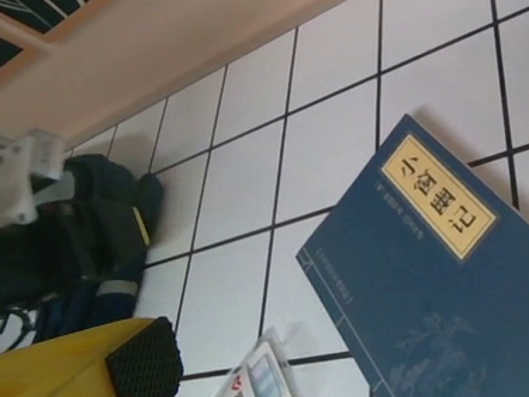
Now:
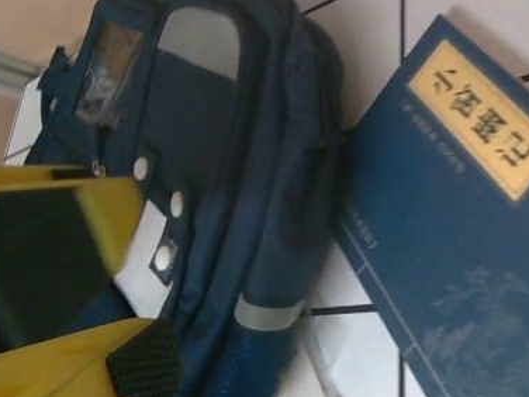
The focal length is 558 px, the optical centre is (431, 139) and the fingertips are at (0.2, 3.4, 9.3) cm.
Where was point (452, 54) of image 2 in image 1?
[415, 145]
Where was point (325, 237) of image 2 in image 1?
[311, 296]
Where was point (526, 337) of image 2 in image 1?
[469, 367]
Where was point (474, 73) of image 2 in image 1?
[432, 160]
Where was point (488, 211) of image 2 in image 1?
[441, 268]
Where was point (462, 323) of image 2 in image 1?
[419, 359]
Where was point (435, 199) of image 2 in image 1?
[400, 260]
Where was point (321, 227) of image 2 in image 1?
[308, 288]
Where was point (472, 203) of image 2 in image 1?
[428, 262]
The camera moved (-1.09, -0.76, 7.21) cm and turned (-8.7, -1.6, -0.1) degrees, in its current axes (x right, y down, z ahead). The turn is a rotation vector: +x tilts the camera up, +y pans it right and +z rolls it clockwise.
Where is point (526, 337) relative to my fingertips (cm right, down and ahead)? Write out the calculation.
In image 1: (469, 367)
Lens distortion: small
Without the rotation = (469, 367) rotated by (8.7, 1.6, 0.1) degrees = (482, 274)
Parallax in y = 274 − 337 = -63 px
Pixels from centre = 274 − 139 = 135 px
Depth = (focal length × move down − pixels from centre × move ahead) / parallax = (558 × (-0.76) − 135 × 7.21) / (-63) = (-424.08 − 973.35) / (-63) = -1397.43 / (-63) = 22.2 cm
Right of the camera = (x − centre x) × depth / focal length = (526 − 431) × 22.2 / 558 = 3.8 cm
Down from the camera = (y − centre y) × depth / focal length = (337 − 139) × 22.2 / 558 = 7.9 cm
From the fingertips = (right, down, depth) − fingertips = (3.8, 7.9, 22.2) − (0.2, 3.4, 9.3) = (3.6, 4.5, 12.9) cm
If I closed now, would that point be between the fingertips? no
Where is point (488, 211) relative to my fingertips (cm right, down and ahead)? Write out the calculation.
In image 1: (441, 268)
Lens distortion: small
Without the rotation = (441, 268) rotated by (8.7, 1.6, 0.1) degrees = (456, 181)
Parallax in x = 456 − 488 = -32 px
Pixels from centre = 456 − 431 = 25 px
Depth = (focal length × move right − pixels from centre × move ahead) / parallax = (558 × (-1.09) − 25 × 7.21) / (-32) = (-608.22 − 180.25) / (-32) = -788.47 / (-32) = 24.6 cm
Right of the camera = (x − centre x) × depth / focal length = (488 − 431) × 24.6 / 558 = 2.5 cm
Down from the camera = (y − centre y) × depth / focal length = (211 − 139) × 24.6 / 558 = 3.2 cm
From the fingertips = (right, down, depth) − fingertips = (2.5, 3.2, 24.6) − (0.2, 3.4, 9.3) = (2.3, -0.2, 15.3) cm
If I closed now, would that point be between the fingertips? no
